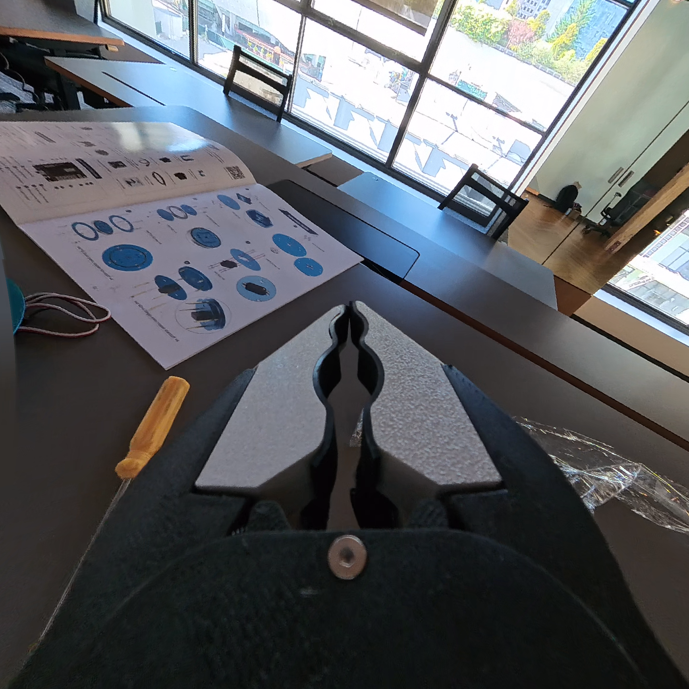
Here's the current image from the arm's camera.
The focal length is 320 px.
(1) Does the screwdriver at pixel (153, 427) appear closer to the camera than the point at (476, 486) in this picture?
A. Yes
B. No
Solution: B
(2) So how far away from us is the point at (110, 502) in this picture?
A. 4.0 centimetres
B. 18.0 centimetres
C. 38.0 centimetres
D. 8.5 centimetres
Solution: B
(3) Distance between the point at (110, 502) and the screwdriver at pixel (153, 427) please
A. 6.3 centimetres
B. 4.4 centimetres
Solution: B
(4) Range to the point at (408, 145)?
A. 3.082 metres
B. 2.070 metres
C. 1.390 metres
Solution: A
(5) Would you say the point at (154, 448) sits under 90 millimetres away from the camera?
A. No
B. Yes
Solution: A
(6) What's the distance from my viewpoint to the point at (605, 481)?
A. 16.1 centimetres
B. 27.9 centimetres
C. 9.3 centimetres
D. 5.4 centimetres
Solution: B
